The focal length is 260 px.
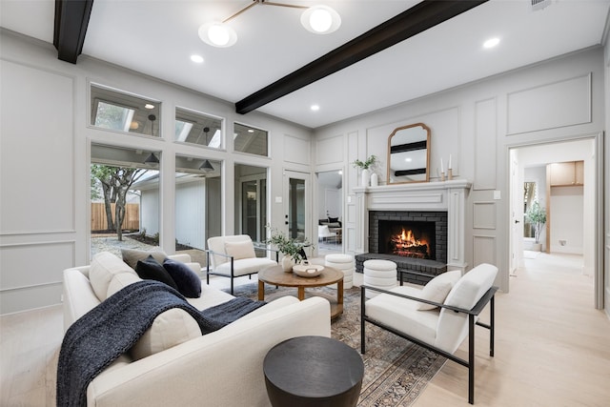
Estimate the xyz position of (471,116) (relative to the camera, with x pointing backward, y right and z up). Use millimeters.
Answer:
(-4109, 2590, 1351)

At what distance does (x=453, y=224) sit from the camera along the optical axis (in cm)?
404

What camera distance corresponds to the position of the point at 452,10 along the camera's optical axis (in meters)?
2.39

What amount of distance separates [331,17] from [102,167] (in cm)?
352

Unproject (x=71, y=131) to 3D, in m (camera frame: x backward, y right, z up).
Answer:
(-3.31, -2.94, 0.91)

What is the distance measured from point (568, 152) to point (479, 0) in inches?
207

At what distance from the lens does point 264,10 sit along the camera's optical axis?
260 cm

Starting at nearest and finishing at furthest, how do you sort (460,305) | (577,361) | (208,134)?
(460,305) < (577,361) < (208,134)

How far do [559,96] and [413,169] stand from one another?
2050mm

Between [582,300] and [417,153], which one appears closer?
[582,300]

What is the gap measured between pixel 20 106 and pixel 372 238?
5.36 m

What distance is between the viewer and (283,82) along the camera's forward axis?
3.96 metres

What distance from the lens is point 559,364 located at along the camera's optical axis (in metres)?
2.06

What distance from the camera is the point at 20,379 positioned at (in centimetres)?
187

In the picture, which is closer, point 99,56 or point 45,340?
point 45,340

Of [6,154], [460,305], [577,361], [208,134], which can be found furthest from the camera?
[208,134]

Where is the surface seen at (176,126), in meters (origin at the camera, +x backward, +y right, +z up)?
(-4.28, -2.08, 1.25)

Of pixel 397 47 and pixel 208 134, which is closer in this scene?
pixel 397 47

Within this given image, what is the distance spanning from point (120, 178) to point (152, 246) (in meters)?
1.09

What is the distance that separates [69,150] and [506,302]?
19.2 feet

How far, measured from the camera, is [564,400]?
1.68 m

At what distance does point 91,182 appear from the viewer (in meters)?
3.55

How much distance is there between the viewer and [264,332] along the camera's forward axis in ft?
3.86
